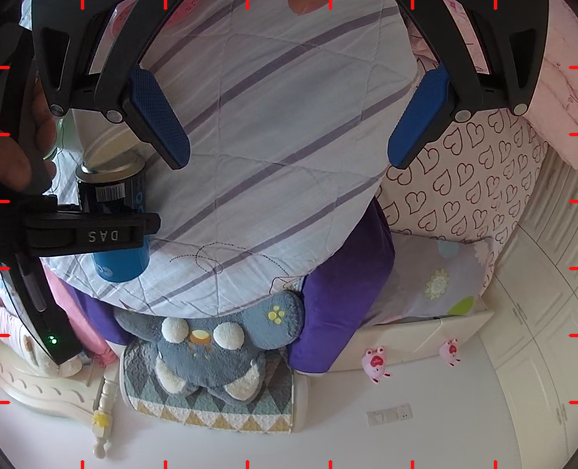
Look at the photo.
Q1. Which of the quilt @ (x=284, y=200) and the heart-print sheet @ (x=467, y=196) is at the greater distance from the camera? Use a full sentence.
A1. Depth comparison of the quilt @ (x=284, y=200) and the heart-print sheet @ (x=467, y=196): the farther is the heart-print sheet.

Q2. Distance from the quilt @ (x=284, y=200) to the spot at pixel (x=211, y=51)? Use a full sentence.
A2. Going straight from the spot at pixel (x=211, y=51) to the quilt @ (x=284, y=200) covers 13.8 cm.

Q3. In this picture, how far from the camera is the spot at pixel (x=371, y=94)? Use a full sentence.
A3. The camera sees the spot at pixel (x=371, y=94) at a depth of 15.2 cm.

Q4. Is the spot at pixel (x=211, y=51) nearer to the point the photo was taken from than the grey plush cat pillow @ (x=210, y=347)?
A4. Yep.

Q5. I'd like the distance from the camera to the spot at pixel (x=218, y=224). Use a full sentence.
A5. The range from the camera to the spot at pixel (x=218, y=224) is 21.8 cm.

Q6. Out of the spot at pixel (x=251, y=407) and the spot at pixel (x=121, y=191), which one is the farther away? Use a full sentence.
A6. Of the spot at pixel (x=251, y=407) and the spot at pixel (x=121, y=191), the one sitting further away is the spot at pixel (x=251, y=407).

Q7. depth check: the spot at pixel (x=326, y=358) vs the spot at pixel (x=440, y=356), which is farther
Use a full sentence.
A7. From the camera's viewpoint, the farther of the spot at pixel (x=326, y=358) and the spot at pixel (x=440, y=356) is the spot at pixel (x=440, y=356).

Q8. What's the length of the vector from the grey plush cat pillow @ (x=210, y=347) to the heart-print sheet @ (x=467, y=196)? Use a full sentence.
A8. A string stretched from the grey plush cat pillow @ (x=210, y=347) to the heart-print sheet @ (x=467, y=196) would measure 103.0 cm.

